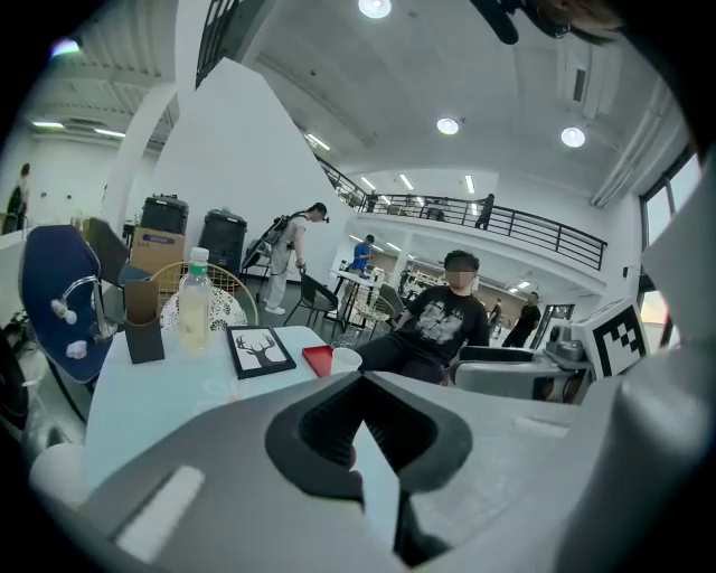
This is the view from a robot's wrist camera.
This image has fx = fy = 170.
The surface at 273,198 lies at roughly 2534 millimetres from the camera.
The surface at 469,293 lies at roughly 1019 millimetres from the camera.
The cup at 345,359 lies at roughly 409 millimetres from the camera.
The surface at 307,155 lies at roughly 2636 millimetres from the camera.
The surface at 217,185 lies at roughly 1813 millimetres from the camera.
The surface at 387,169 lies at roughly 4641 millimetres from the camera.
